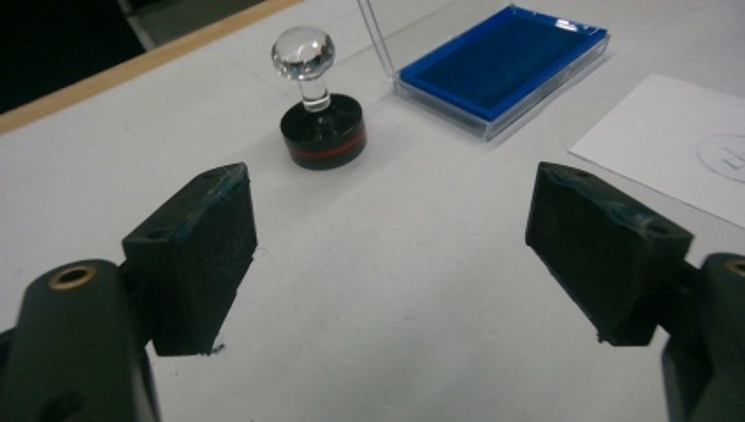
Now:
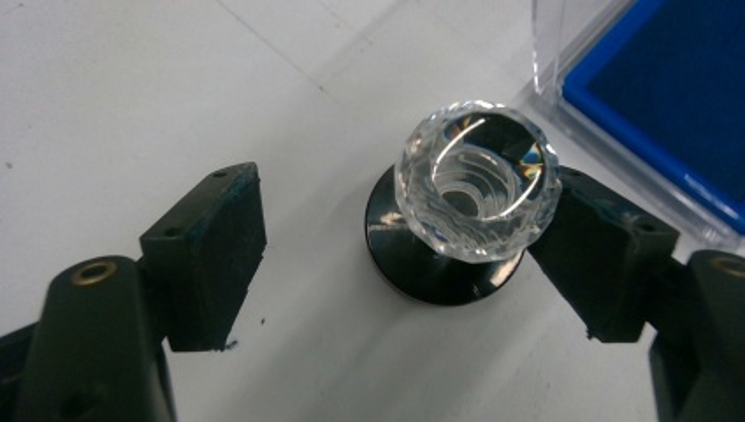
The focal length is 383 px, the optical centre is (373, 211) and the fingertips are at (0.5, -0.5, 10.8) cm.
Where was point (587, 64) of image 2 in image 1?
[418, 68]
